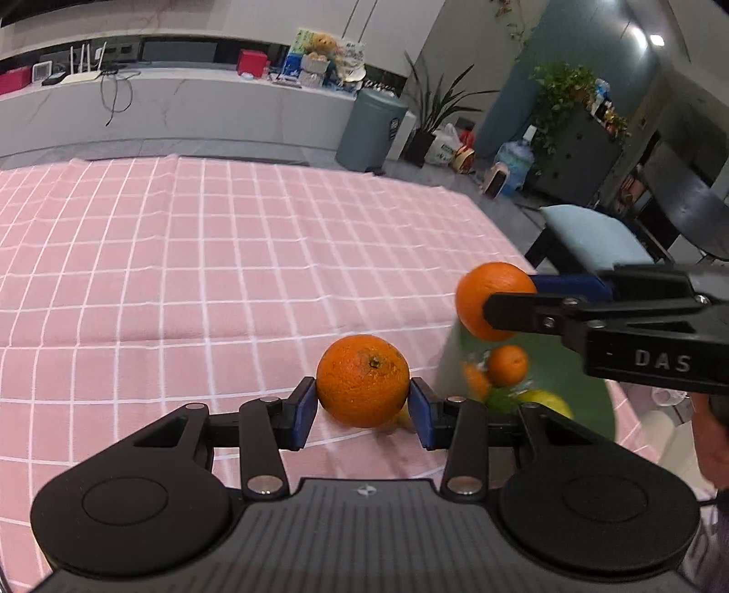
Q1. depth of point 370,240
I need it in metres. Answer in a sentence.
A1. The depth of point 370,240 is 0.439m.

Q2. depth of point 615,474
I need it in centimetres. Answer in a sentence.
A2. The estimated depth of point 615,474 from the camera is 5.0cm.

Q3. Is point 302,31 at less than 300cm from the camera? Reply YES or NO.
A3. YES

